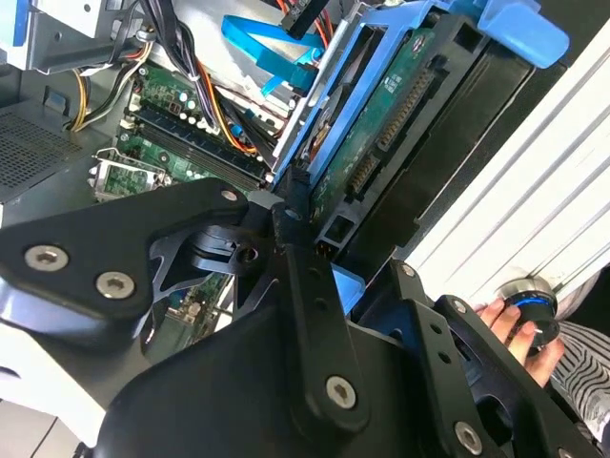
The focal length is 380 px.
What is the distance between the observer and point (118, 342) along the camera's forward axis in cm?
6.7

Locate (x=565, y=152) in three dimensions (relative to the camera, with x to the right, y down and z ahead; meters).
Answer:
(0.258, -0.073, 0.367)

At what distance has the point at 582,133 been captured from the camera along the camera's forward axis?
1.170ft

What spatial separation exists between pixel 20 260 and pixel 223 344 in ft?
0.125

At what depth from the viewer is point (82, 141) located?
369mm

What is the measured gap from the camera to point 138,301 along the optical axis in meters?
0.069

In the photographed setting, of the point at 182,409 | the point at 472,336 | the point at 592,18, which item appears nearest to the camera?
the point at 182,409

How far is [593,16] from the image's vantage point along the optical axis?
16.4 cm

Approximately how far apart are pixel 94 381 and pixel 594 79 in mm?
430

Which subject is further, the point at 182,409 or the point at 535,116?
the point at 535,116

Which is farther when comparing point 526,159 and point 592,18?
point 526,159

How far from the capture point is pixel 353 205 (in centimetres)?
12.0

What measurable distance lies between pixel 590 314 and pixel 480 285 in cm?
34.7

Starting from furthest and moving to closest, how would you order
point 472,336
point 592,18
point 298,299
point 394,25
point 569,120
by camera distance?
1. point 569,120
2. point 592,18
3. point 394,25
4. point 472,336
5. point 298,299

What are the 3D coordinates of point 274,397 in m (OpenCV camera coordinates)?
(-0.005, 0.031, 0.067)

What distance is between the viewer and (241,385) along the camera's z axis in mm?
66

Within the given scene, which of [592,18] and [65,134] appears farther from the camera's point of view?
[65,134]

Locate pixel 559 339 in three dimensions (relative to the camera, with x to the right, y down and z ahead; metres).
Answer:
(0.297, 0.132, 0.435)

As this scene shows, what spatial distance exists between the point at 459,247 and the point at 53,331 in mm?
432

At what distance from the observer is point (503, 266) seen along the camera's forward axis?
440mm

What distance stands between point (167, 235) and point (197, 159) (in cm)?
31.0

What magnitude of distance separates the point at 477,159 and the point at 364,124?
3.8 centimetres

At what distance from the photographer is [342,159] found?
0.134m
